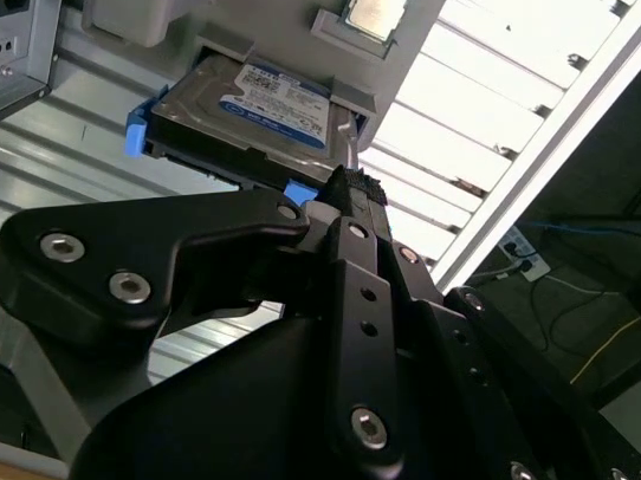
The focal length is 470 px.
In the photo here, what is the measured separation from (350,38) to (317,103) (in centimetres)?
5.6

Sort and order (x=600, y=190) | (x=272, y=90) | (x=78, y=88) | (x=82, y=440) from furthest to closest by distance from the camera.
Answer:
(x=600, y=190) → (x=78, y=88) → (x=272, y=90) → (x=82, y=440)

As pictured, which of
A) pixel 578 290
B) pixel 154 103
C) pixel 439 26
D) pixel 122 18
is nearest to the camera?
pixel 122 18

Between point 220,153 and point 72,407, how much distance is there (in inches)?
6.39

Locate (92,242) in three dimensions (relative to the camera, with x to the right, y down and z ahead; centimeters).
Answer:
(-3.7, 0.0, 7.6)

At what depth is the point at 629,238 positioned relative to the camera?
4.398 ft

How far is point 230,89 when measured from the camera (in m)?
0.26

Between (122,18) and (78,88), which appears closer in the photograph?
(122,18)

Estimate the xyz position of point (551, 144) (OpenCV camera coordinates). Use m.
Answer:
(0.183, -0.075, 0.366)

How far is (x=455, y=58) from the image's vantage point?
1.093ft

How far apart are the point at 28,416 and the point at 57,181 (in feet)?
1.25

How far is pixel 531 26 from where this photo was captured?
319mm

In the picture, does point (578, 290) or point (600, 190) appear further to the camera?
point (578, 290)

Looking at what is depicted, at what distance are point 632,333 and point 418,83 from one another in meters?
1.63

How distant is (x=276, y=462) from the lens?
2.44 inches

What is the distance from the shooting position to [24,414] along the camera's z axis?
8.0cm

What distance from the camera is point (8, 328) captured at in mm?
73

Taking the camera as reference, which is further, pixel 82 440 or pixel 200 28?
pixel 200 28

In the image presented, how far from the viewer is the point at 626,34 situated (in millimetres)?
318

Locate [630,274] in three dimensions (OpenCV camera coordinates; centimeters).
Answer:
(94.7, 10.6, 141.8)

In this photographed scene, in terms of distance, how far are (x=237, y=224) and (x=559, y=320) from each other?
168.9cm

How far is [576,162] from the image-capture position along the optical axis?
4.017ft

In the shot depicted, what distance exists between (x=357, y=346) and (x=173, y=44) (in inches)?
12.45
